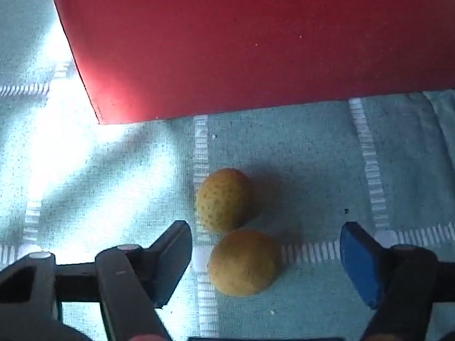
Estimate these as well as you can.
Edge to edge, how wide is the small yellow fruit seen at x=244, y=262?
Something like 3.2 cm.

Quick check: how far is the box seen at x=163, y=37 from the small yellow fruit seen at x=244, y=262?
I get 10.3 cm.

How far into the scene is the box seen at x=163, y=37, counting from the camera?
17.0 cm or so.

